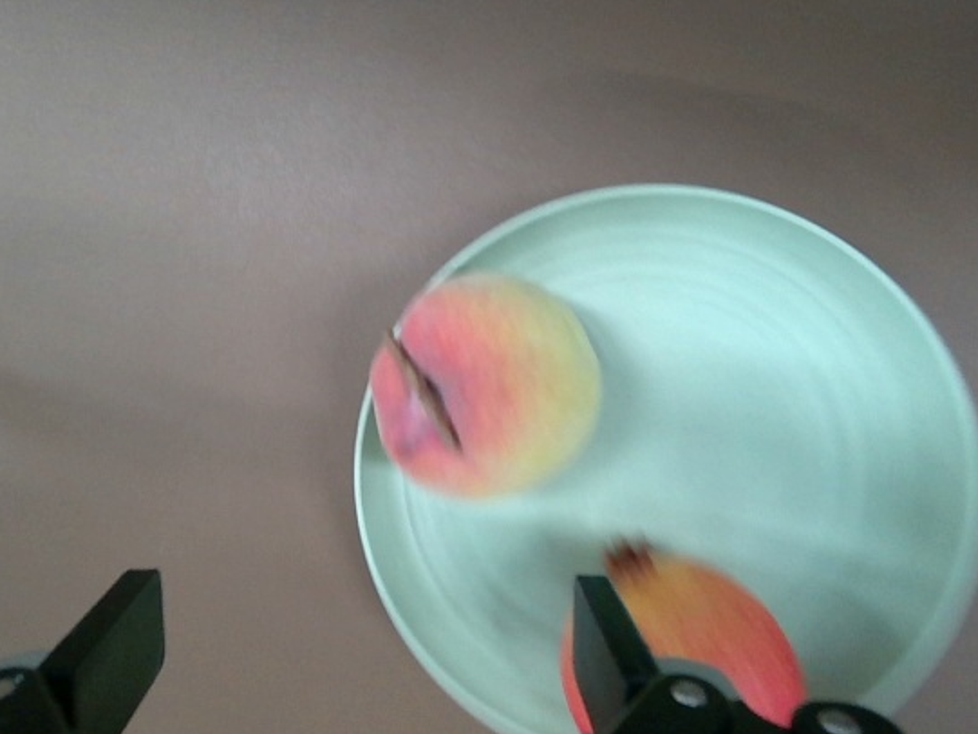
**which way to nudge the arm for the green plate seen at <778, 367>, left or right
Answer in JSON.**
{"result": "right"}

**Could you work out how far sideways the hand needs to shift to line up with the pomegranate seen at <687, 631>? In inches, please. A rough figure will do. Answer in JSON. Positive means right.**
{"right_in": 4}

**How far does the arm still need to advance before the fingertips are even with the green plate seen at <778, 367>? In inches, please. A rough figure will do. Answer in JSON.**
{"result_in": 5}

**Based on the wrist camera, what up or down move of the end effector aligns it with the pomegranate seen at <687, 631>? In inches, please. A rough figure will do. Answer in JSON. Count up as positive.**
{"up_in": -2}

**Identify whether the end effector should move up or down in the wrist image to point at the green plate seen at <778, 367>. Answer in JSON.**
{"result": "up"}

